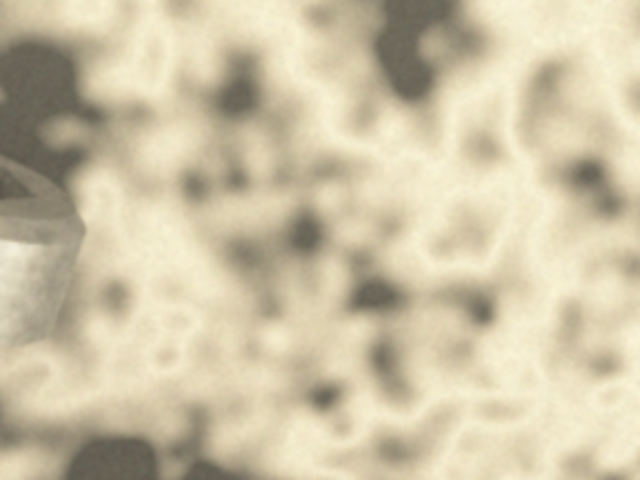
distance camera the spot at pixel (432,432)
Use cm. Just the number.
10.9

Could you estimate how far the spot at pixel (423,174) is from the camera? Use cm. Just the number.
10.3

How far into the scene is the spot at pixel (358,132), counting from the camera? Use cm. Just the number.
10.2

Check whether the distance from the camera to the spot at pixel (290,210) is below 20 cm.
yes

What's the camera's distance to the spot at pixel (87,461)? Use cm. Just the number.
10.6

